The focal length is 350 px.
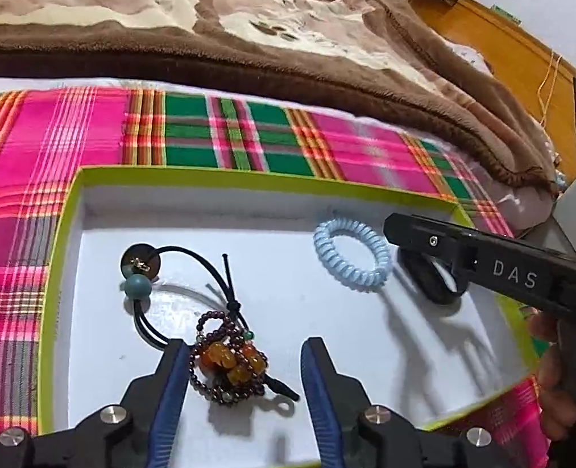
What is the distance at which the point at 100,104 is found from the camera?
0.794 feet

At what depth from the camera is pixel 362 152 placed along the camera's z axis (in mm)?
323

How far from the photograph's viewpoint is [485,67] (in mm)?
1182

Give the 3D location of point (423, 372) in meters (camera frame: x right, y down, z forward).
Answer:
(0.084, 0.080, 0.187)

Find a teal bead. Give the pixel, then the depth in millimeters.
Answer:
(138,288), 148 millimeters

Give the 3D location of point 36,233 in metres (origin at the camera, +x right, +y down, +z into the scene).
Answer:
(-0.137, -0.003, 0.156)

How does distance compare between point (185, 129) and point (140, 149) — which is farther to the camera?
point (185, 129)

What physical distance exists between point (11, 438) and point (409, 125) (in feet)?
1.880

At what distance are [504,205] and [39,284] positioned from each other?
2.686 feet

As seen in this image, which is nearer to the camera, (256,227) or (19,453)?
(19,453)

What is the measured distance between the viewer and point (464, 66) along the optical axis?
0.902 metres

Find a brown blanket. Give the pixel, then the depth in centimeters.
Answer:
(164, 37), 37.9 centimeters

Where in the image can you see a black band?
[431, 276]

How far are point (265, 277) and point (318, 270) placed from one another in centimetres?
3.5

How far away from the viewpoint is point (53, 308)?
113mm

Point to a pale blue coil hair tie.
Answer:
(354,256)

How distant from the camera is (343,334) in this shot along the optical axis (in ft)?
0.605

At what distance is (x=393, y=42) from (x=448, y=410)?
1.331m

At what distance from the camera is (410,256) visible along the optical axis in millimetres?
231

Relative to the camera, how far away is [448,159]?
39.1 cm

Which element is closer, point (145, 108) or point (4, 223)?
point (4, 223)
